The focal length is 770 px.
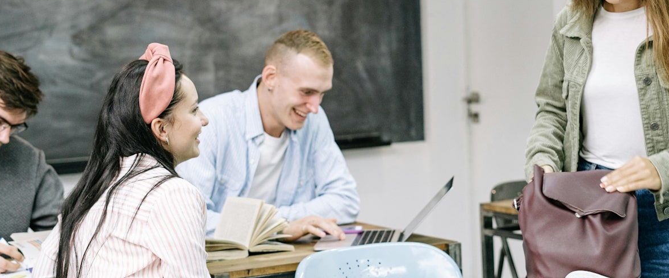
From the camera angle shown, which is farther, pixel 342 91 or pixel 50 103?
pixel 342 91

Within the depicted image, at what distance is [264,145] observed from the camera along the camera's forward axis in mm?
2873

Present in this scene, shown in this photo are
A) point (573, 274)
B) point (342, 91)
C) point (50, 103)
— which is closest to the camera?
point (573, 274)

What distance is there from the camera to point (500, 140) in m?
4.61

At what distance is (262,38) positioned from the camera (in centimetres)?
383

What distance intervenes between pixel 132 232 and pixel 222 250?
0.79 meters

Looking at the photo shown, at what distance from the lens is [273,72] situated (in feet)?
9.40

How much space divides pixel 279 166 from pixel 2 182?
0.96 m

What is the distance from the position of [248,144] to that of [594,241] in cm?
148

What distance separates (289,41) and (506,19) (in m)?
2.05

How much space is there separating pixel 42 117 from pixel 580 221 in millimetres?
2449

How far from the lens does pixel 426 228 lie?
178 inches

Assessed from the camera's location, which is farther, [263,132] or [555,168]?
[263,132]

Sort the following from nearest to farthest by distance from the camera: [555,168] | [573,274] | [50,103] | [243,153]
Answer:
[573,274]
[555,168]
[243,153]
[50,103]

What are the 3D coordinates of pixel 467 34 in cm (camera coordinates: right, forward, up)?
(79, 455, 62)

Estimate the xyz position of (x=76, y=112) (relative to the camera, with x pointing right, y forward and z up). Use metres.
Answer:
(-1.13, 3.37, 0.12)

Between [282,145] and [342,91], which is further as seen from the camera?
[342,91]

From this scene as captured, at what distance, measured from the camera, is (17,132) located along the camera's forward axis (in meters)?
2.53

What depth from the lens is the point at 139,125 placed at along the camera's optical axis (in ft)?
5.16

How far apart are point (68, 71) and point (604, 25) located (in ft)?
7.68

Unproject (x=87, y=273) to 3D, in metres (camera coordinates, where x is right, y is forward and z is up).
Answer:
(-0.48, 1.51, -0.26)

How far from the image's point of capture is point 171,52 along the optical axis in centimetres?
361

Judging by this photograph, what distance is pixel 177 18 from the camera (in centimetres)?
360
